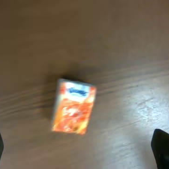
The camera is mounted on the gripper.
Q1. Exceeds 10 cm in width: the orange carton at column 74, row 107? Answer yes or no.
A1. No.

